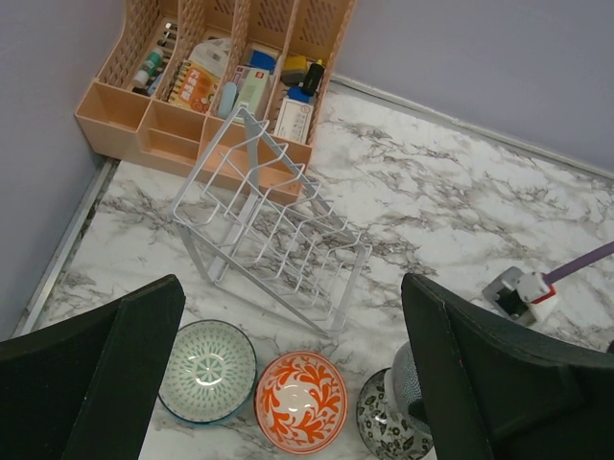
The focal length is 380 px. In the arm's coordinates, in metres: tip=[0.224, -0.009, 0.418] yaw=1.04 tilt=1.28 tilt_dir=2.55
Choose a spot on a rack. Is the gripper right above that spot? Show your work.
Rack: pixel (297, 249)
Going straight down, the gripper lands at: (241, 358)
Offset right in the picture ≈ 0.081 m
Offset up in the picture ≈ 0.170 m
Picture right, in the arm's axes = (cos(yaw), sin(yaw)) = (cos(1.04), sin(1.04)) = (0.506, 0.862)
Picture up, in the arm's axes = (-sin(yaw), cos(yaw)) = (-0.862, 0.506)
Move = offset right × picture right + offset up × picture up = 0.081 × (0.506, 0.862) + 0.170 × (-0.862, 0.506) = (-0.106, 0.156) m
Target = tip + move = (0.224, -0.009) + (-0.106, 0.156) = (0.118, 0.147) m
Length of the move = √((-0.106)² + 0.156²) = 0.189 m
Lined up (within 0.02 m)? 0.189 ≥ 0.02, so no
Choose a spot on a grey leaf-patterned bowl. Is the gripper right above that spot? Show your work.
Grey leaf-patterned bowl: pixel (209, 376)
Going straight down, the gripper lands at: (241, 358)
Offset right in the picture ≈ -0.038 m
Offset up in the picture ≈ -0.020 m
Picture right, in the arm's axes = (cos(yaw), sin(yaw)) = (cos(1.04), sin(1.04)) = (0.506, 0.862)
Picture up, in the arm's axes = (-sin(yaw), cos(yaw)) = (-0.862, 0.506)
Move = offset right × picture right + offset up × picture up = -0.038 × (0.506, 0.862) + (-0.020) × (-0.862, 0.506) = (-0.002, -0.043) m
Target = tip + move = (0.224, -0.009) + (-0.002, -0.043) = (0.222, -0.052) m
Length of the move = √((-0.002)² + (-0.043)²) = 0.043 m
Lined up (within 0.02 m)? 0.043 ≥ 0.02, so no
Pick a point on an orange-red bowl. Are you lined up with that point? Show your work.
Orange-red bowl: pixel (301, 395)
Going straight down, the gripper lands at: (241, 358)
Offset right in the picture ≈ 0.082 m
Offset up in the picture ≈ -0.043 m
Picture right, in the arm's axes = (cos(yaw), sin(yaw)) = (cos(1.04), sin(1.04)) = (0.506, 0.862)
Picture up, in the arm's axes = (-sin(yaw), cos(yaw)) = (-0.862, 0.506)
Move = offset right × picture right + offset up × picture up = 0.082 × (0.506, 0.862) + (-0.043) × (-0.862, 0.506) = (0.079, 0.049) m
Target = tip + move = (0.224, -0.009) + (0.079, 0.049) = (0.303, 0.040) m
Length of the move = √(0.079² + 0.049²) = 0.093 m
Lined up (within 0.02 m)? 0.093 ≥ 0.02, so no
